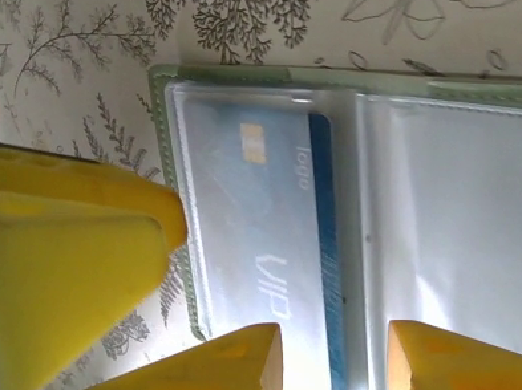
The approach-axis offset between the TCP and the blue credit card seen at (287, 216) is 5 centimeters.
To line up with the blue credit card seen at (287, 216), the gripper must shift left.
